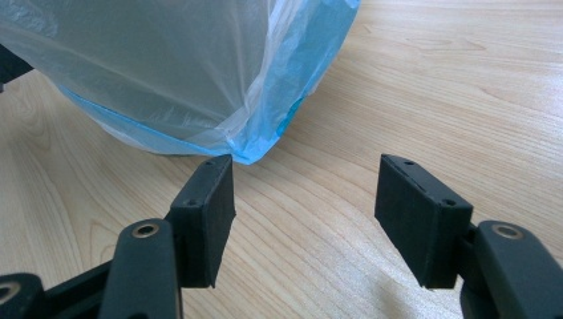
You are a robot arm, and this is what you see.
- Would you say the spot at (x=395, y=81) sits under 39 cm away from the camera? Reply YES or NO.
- YES
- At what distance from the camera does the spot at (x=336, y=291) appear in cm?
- 13.0 cm
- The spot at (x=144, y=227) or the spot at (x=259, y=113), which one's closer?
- The spot at (x=144, y=227)
